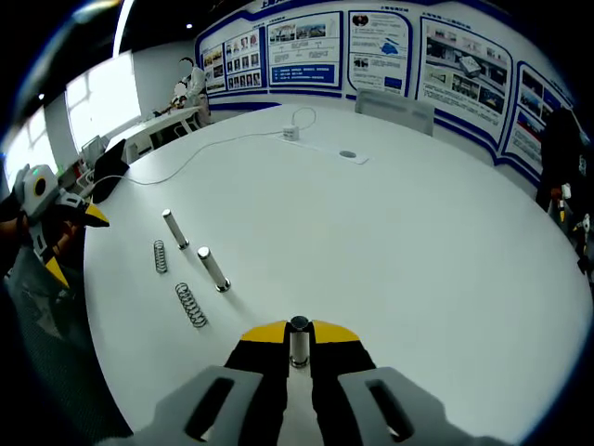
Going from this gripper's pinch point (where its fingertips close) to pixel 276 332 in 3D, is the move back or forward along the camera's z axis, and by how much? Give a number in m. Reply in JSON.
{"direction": "back", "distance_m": 0.037}

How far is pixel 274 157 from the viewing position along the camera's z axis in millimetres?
414

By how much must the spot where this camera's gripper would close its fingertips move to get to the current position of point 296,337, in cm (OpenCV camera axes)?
(-0.7, 1.2, -0.7)

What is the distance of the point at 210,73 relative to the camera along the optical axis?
9.125 ft

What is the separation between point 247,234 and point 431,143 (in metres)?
0.756

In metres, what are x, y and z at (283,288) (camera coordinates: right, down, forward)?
(-0.018, 0.060, 0.192)

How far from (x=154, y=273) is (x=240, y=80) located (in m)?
3.606

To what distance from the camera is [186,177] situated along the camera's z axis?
1.208ft

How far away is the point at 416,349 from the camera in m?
0.136

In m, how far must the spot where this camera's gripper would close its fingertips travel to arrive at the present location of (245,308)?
0.077

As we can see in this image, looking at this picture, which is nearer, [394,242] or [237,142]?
[394,242]

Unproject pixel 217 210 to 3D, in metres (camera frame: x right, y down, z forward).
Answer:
(-0.128, -0.030, 0.282)

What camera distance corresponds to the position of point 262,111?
876 millimetres

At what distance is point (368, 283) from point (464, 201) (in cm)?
33.0

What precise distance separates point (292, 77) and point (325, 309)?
2.794 meters

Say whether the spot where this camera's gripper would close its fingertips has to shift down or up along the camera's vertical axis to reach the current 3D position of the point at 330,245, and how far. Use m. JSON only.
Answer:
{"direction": "up", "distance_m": 0.043}

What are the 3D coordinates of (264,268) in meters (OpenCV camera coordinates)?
(-0.039, 0.042, 0.209)

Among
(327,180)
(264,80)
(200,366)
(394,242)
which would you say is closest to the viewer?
(200,366)

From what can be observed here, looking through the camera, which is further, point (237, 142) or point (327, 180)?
point (237, 142)

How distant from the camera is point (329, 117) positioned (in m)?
0.731

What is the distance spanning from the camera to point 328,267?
0.690 feet

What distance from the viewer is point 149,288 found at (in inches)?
7.10

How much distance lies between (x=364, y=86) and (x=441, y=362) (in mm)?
2314

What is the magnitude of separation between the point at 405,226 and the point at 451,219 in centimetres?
11.4

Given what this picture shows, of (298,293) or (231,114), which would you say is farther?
(231,114)

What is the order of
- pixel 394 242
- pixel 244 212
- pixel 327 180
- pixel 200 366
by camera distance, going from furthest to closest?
pixel 327 180
pixel 244 212
pixel 394 242
pixel 200 366

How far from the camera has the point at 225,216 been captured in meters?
0.273
